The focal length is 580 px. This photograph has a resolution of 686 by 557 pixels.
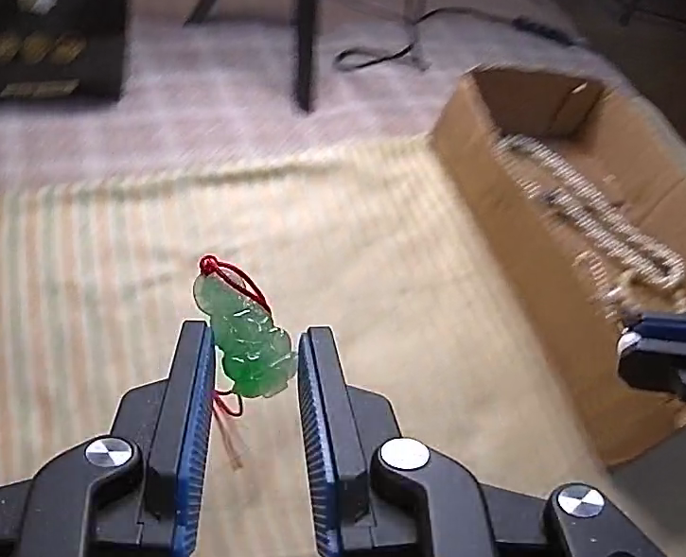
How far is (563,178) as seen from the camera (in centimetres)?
42.0

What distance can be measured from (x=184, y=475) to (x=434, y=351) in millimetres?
240

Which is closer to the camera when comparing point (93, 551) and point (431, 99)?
point (93, 551)

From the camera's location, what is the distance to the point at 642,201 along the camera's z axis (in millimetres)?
422

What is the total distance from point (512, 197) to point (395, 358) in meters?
0.113

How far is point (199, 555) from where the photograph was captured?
216mm

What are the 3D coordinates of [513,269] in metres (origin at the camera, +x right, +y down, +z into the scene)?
(0.102, -0.003, 0.340)

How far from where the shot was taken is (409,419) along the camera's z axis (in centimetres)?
28.1

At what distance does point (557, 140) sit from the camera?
45.5cm

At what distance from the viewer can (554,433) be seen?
0.300m

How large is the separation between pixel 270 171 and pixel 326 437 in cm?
26.7

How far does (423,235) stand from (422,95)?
152mm

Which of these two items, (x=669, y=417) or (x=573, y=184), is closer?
(x=669, y=417)

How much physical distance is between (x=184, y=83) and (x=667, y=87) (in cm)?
165.0

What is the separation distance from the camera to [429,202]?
372 mm

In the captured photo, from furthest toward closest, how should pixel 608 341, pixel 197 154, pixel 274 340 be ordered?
pixel 197 154 → pixel 608 341 → pixel 274 340

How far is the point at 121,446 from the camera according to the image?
0.262 feet

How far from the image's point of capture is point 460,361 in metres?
0.310

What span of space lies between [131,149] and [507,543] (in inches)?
12.36

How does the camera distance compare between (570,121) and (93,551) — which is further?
(570,121)

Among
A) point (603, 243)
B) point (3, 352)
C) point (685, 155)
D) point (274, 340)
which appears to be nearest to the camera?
point (274, 340)

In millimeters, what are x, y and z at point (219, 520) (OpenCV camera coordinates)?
(-48, 103, 227)

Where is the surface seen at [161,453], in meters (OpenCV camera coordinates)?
(-0.026, 0.027, 0.081)
